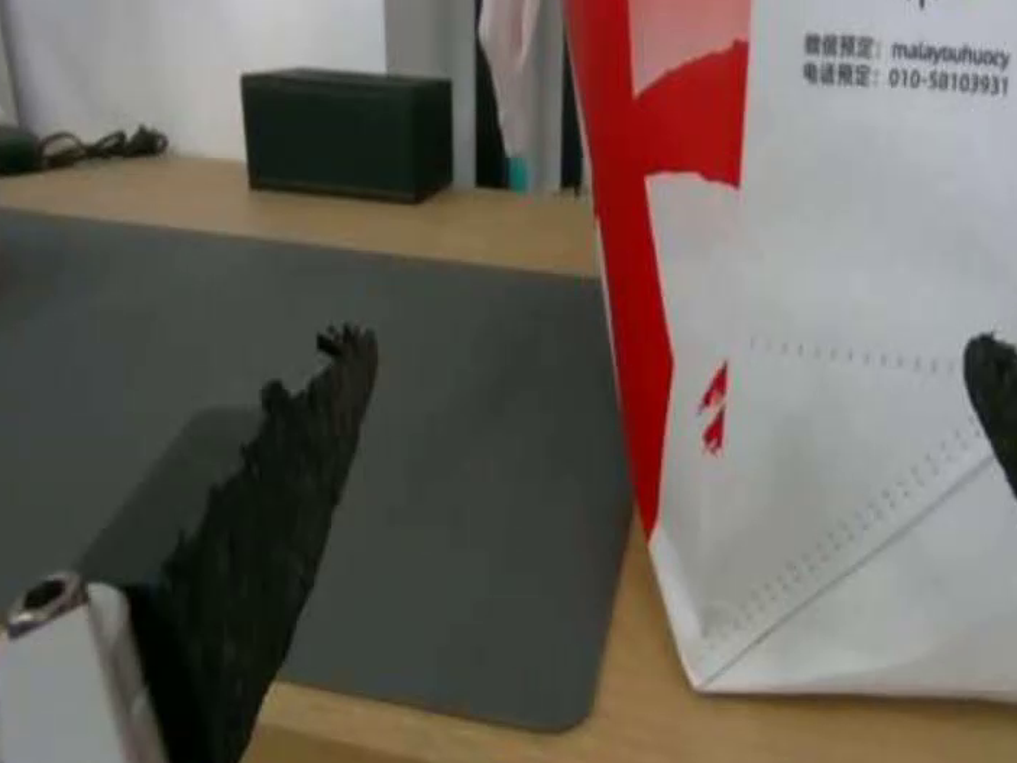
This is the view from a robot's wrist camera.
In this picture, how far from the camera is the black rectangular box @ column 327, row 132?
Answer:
That's 0.773 m.
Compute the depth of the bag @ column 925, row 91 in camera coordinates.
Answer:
0.198 m, roughly.
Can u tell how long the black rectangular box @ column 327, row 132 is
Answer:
0.225 m end to end.
